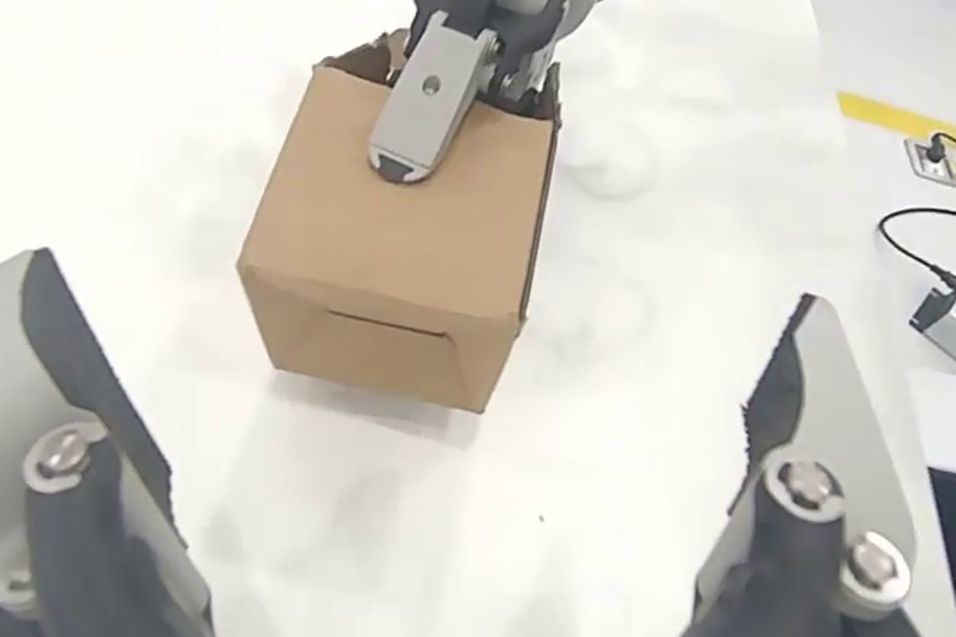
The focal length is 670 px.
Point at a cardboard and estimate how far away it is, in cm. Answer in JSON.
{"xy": [373, 286], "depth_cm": 18.5}
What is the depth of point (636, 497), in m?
0.265
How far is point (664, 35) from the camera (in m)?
0.482
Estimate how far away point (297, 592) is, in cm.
22.0
